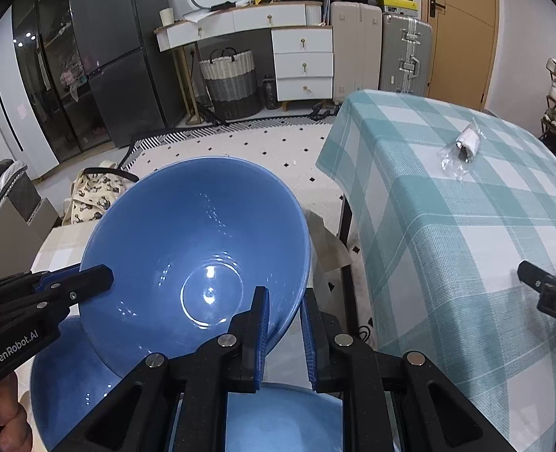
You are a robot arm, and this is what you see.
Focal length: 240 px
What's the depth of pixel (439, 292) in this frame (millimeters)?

147 mm

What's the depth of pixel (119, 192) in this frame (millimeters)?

963 mm

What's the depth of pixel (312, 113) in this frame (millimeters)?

1328 mm

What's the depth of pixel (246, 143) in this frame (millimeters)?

1160 mm

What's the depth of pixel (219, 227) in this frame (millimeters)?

203 mm

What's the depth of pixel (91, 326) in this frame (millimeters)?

111 mm

